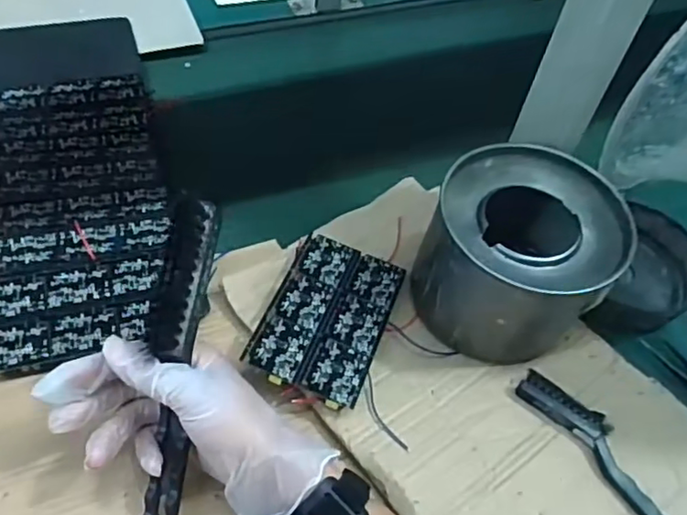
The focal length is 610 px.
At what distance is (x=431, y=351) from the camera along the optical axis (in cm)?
51.6

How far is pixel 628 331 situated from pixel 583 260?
12.7cm

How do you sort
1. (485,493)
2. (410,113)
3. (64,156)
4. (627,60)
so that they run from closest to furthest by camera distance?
1. (485,493)
2. (627,60)
3. (64,156)
4. (410,113)

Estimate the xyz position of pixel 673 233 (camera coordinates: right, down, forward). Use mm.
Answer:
(313, -18, 630)

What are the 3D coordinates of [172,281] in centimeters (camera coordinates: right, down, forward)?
(-10.1, 1.5, 34.9)

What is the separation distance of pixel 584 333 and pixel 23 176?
53.6cm

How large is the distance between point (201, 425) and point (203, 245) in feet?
0.358

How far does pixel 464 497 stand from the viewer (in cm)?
42.9

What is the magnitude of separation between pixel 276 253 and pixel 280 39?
1.298ft

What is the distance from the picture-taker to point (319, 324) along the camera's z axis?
0.485 meters

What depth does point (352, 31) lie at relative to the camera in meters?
0.850

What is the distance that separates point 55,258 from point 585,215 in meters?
0.430

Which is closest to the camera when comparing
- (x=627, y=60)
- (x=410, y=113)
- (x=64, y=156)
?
(x=627, y=60)

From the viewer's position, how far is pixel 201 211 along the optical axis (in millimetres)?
373

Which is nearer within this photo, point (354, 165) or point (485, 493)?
point (485, 493)

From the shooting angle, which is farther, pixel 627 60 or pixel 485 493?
pixel 627 60

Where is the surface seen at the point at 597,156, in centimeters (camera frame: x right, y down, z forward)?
(19.4, -7.4, 51.2)

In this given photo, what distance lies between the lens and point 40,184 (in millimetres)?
572

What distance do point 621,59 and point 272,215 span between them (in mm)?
318

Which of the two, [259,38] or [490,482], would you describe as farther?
[259,38]

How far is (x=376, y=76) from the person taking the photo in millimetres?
812

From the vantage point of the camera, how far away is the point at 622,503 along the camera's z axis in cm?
44.6

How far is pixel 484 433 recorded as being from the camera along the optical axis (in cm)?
47.1
